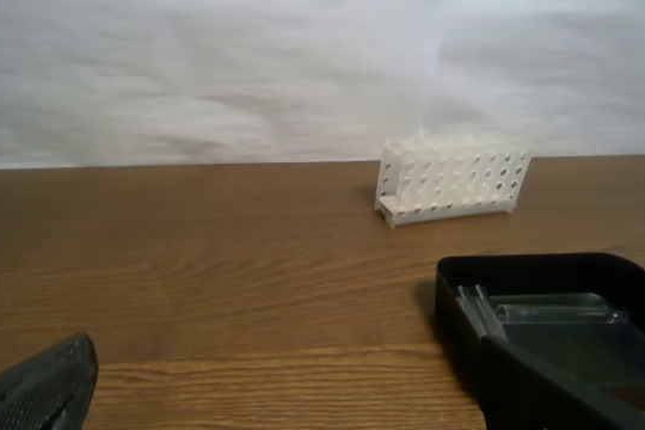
The separation between the fingertips and the rack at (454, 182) measures 42.8 centimeters.
Measured from the fingertips, the tray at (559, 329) is 34.3 centimeters away.
